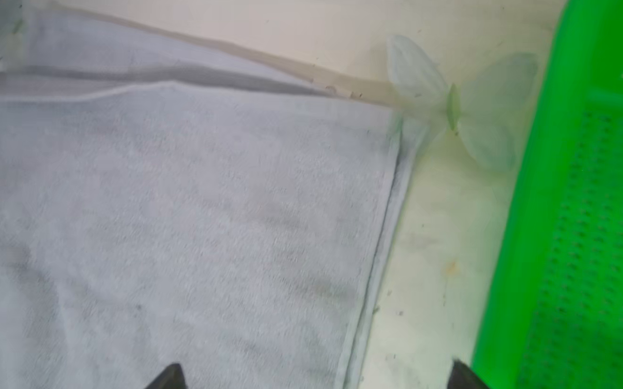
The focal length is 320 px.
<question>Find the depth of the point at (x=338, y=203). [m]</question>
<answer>I'd say 0.226 meters.</answer>
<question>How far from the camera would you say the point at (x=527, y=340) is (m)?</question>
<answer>The point at (x=527, y=340) sits about 0.197 meters away.</answer>
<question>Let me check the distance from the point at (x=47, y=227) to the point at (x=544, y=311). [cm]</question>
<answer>Just about 36.4 centimeters.</answer>
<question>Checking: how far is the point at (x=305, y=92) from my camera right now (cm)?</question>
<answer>I'd estimate 23.9 centimeters.</answer>
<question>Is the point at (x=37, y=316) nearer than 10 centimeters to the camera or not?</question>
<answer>No</answer>
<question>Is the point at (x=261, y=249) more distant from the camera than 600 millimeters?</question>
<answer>No</answer>
